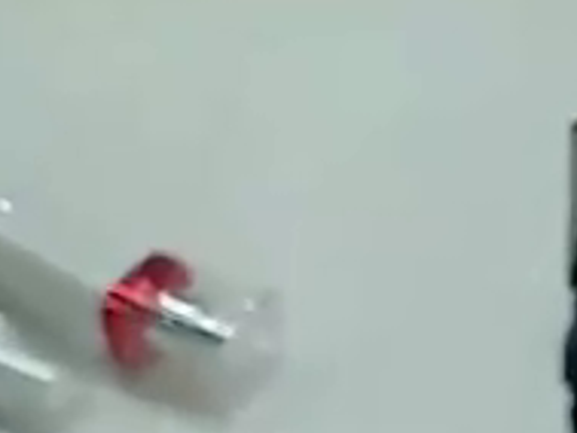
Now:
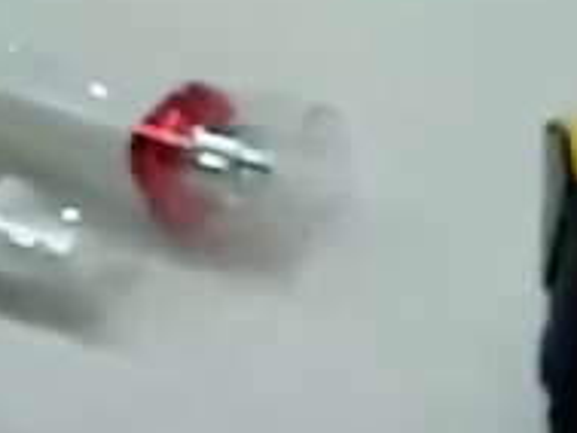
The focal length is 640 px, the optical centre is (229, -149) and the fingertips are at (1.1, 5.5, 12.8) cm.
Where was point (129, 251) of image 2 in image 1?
[86, 379]
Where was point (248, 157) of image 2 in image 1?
[205, 325]
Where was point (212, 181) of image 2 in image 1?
[170, 338]
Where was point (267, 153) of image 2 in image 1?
[221, 324]
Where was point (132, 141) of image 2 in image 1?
[106, 305]
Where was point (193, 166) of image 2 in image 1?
[155, 325]
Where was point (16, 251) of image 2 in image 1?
out of view
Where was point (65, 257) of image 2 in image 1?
[39, 384]
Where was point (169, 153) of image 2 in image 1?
[136, 315]
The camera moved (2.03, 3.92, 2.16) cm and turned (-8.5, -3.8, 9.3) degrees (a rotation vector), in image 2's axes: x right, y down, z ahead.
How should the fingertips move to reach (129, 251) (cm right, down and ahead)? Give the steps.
Match in image 1: (86, 379)
Lens distortion: noticeable, but triangulation still works here
Without the rotation = (86, 379) rotated by (8.5, 3.8, -9.3) degrees = (212, 244)
Shift in x = 212 - 129 = 83 px
Pixels from centre = 212 - 229 = -17 px
Depth = (focal length × move right - pixels from centre × move ahead) / shift = (640 × 2.03 - (-17) × 2.16) / 83 = (1299.2 - (-36.72)) / 83 = 1335.92 / 83 = 16.1 cm
Right of the camera ≈ -3.0 cm
Down from the camera ≈ 11.9 cm
From the fingertips = (right, down, depth) - fingertips = (-3.0, 11.9, 16.1) - (1.1, 5.5, 12.8) = (-4.1, 6.4, 3.3) cm
Between the fingers? no
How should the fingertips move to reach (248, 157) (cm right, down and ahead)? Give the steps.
Match in image 1: (205, 325)
Lens distortion: too large to triangulate
Estimated depth ≈ 15.5 cm
Right of the camera ≈ 0.5 cm
Down from the camera ≈ 8.1 cm
From the fingertips = (right, down, depth) - fingertips = (0.5, 8.1, 15.5) - (1.1, 5.5, 12.8) = (-0.6, 2.6, 2.7) cm
Between the fingers? no
